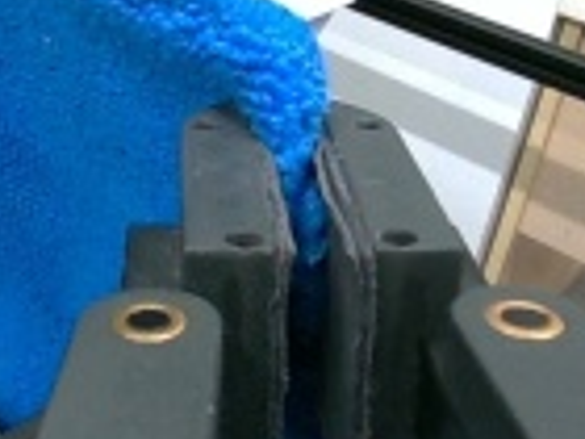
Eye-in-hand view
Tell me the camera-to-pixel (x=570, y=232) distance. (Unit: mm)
1406 millimeters.

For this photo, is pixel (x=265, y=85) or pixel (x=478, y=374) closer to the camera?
Pixel (x=478, y=374).

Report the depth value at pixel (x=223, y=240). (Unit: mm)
80 millimeters.

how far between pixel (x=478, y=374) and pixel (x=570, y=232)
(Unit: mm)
1393 millimeters.

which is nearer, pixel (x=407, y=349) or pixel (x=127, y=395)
Pixel (x=127, y=395).

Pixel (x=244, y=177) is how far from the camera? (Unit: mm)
91 millimeters.

